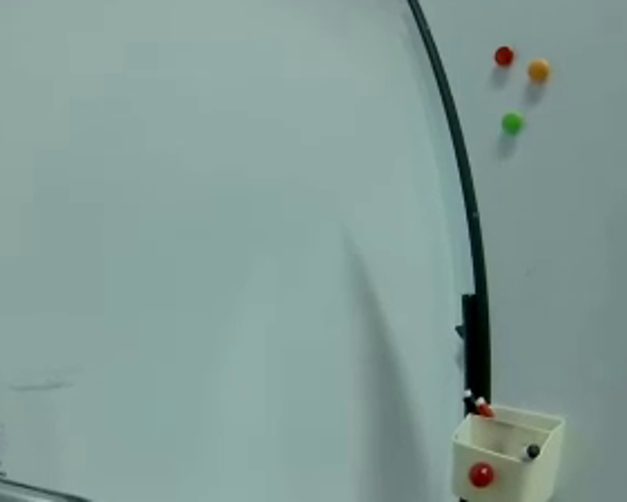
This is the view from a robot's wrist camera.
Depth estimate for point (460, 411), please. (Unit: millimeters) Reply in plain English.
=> Point (460, 411) sits 1073 mm from the camera.
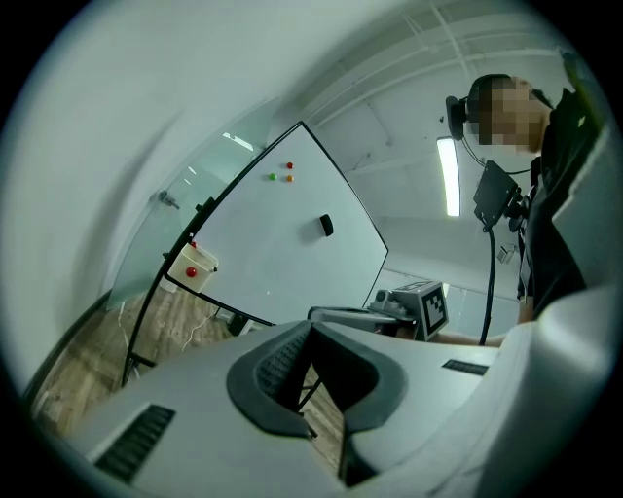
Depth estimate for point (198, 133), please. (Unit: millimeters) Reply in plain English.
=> Point (198, 133) sits 632 mm from the camera.
